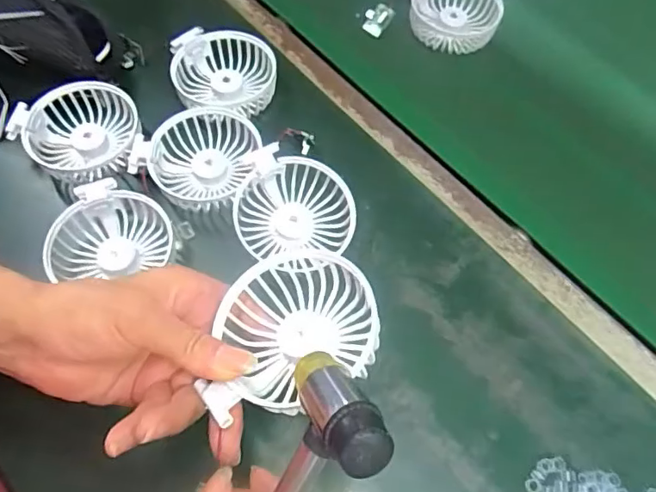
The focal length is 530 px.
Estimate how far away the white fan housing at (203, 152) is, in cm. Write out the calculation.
Endpoints: (132, 147), (261, 147)
Real size ≈ 10.5 cm
Size in the image = 261 - 132 = 129 px
Distance = focal length · real size / size in the image = 530 · 10.5 / 129 = 43.1 cm
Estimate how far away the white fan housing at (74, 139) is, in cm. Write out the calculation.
Endpoints: (5, 130), (141, 130)
Real size ≈ 11.3 cm
Size in the image = 141 - 5 = 136 px
Distance = focal length · real size / size in the image = 530 · 11.3 / 136 = 44.0 cm
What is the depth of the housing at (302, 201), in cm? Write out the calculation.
Endpoints: (232, 206), (356, 206)
Real size ≈ 9.5 cm
Size in the image = 356 - 232 = 124 px
Distance = focal length · real size / size in the image = 530 · 9.5 / 124 = 40.6 cm
